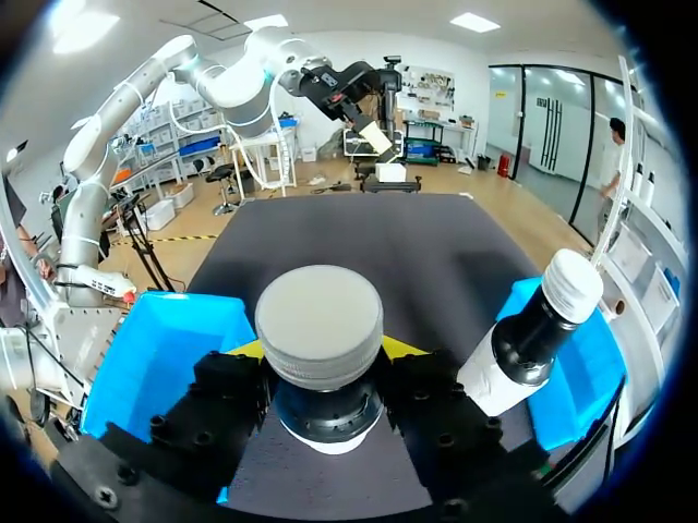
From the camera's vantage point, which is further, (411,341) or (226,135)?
(226,135)

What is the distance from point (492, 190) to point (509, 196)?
11.56 inches

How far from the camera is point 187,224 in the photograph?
2.17 meters

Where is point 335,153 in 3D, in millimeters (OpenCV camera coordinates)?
(-8, -1783, 3769)

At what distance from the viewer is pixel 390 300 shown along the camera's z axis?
0.32 metres

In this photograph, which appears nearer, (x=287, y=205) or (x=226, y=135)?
(x=287, y=205)

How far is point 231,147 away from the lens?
5.874ft

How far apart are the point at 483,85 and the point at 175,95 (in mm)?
5988

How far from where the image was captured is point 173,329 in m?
0.27

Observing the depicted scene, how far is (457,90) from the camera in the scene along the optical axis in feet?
10.31

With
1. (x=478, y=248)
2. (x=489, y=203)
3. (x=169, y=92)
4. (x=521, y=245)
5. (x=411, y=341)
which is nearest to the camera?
(x=411, y=341)

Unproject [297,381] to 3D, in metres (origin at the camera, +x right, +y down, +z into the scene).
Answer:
(-0.013, 0.044, 0.071)

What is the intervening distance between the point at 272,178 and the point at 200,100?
2335 mm

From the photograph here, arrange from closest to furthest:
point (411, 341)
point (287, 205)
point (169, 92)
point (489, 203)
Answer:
point (411, 341)
point (287, 205)
point (489, 203)
point (169, 92)

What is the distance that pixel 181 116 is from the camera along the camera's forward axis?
118.55 inches

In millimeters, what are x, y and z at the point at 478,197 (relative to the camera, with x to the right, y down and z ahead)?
(1831, -736, 2501)

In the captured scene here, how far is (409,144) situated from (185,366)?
13.451ft

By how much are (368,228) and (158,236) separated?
258.9cm

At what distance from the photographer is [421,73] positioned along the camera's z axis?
3027mm

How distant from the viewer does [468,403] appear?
2.34 inches

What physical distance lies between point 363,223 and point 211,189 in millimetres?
3337

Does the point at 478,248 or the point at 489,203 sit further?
the point at 489,203

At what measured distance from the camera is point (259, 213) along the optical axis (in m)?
0.55
